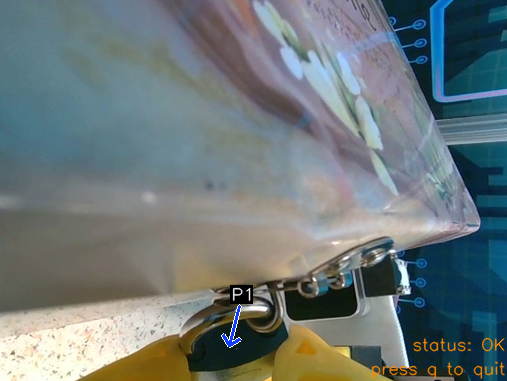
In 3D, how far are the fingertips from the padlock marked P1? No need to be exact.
roughly 1 cm

